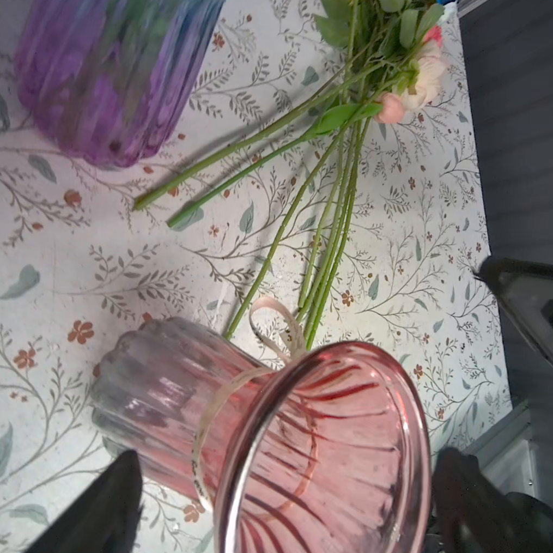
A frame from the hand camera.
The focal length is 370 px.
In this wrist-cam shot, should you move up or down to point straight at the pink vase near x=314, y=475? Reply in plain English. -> I'd say down.
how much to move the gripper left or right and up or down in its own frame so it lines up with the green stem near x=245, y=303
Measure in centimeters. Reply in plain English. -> You'd move 3.7 cm to the left and 10.3 cm down.
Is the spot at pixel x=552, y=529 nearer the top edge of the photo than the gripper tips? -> No.
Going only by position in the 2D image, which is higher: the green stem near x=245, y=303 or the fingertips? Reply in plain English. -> The green stem near x=245, y=303 is higher in the 2D image.
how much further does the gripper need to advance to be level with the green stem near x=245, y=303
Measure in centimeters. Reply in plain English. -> 23.4 cm or so.
